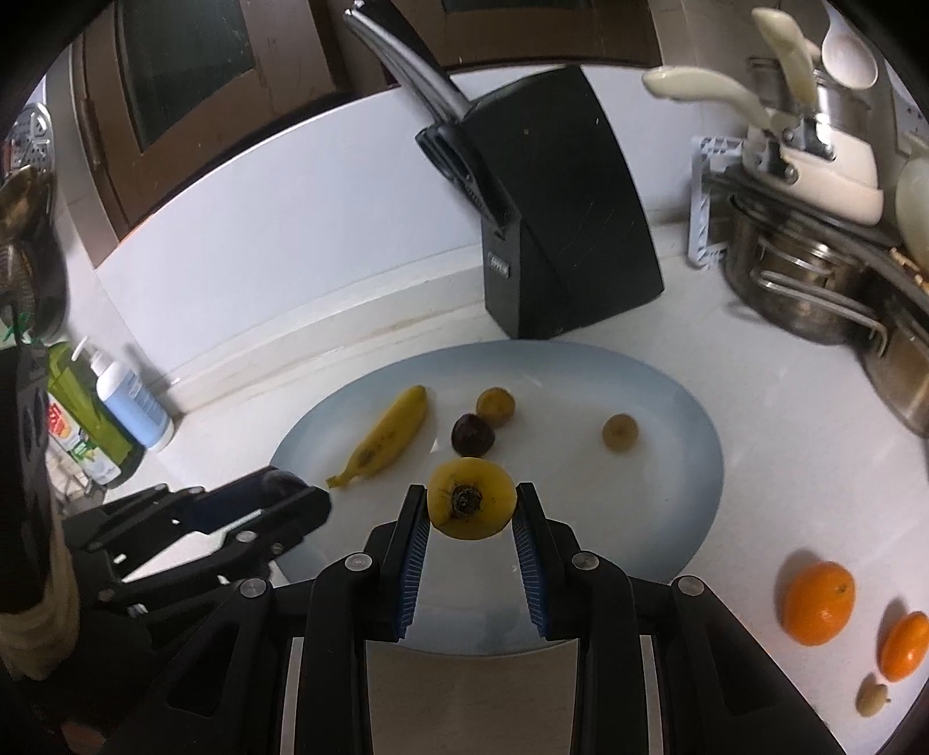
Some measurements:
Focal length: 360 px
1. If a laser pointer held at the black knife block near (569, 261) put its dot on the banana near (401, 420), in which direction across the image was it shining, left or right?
left
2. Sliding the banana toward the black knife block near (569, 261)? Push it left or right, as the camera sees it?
right
